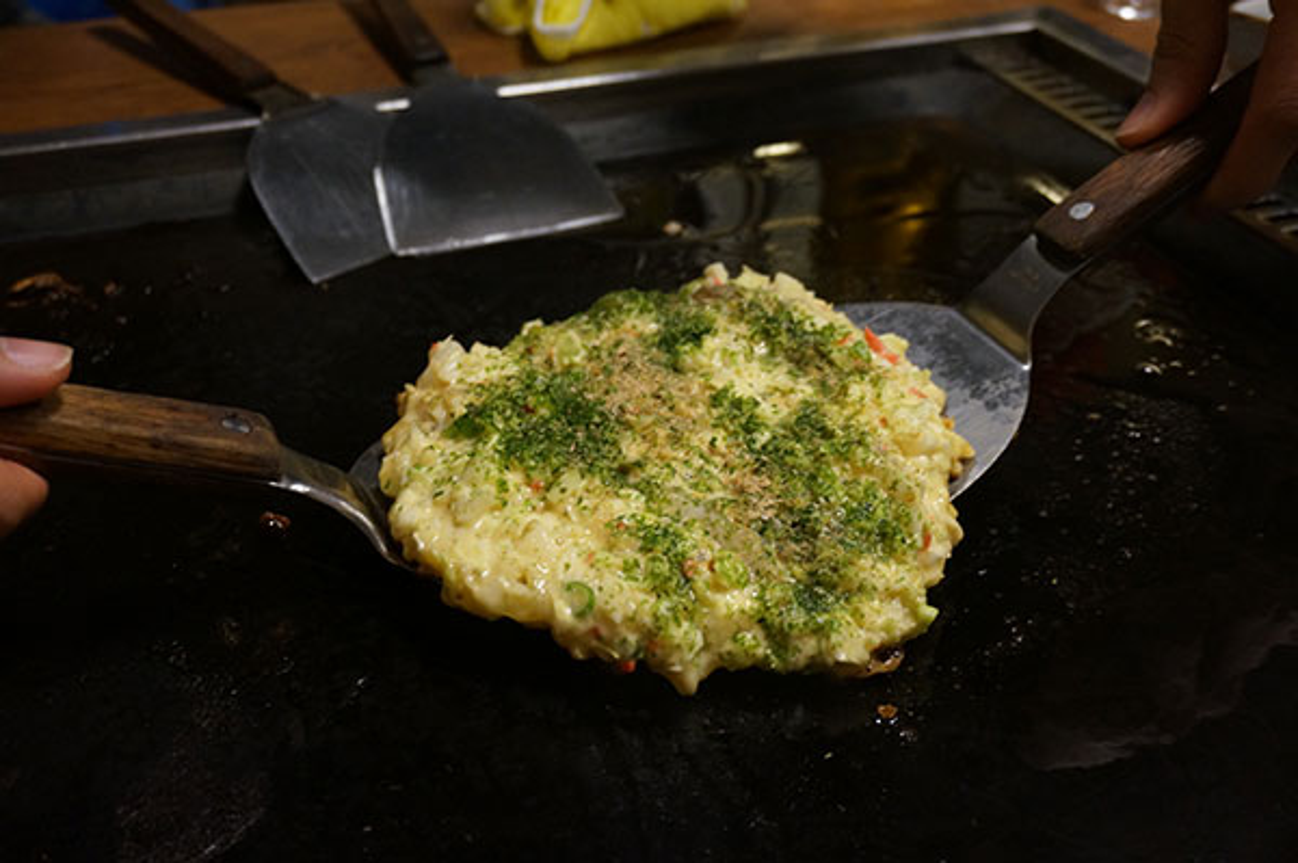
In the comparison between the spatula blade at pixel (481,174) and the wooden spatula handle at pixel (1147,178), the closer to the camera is the wooden spatula handle.
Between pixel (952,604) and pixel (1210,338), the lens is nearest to pixel (952,604).
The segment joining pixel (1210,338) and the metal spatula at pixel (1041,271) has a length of 85 mm.
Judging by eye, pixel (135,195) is 642 mm from the camera.
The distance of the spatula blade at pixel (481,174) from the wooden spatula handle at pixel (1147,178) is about 255 mm.
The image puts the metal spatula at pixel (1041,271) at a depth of 537 mm.
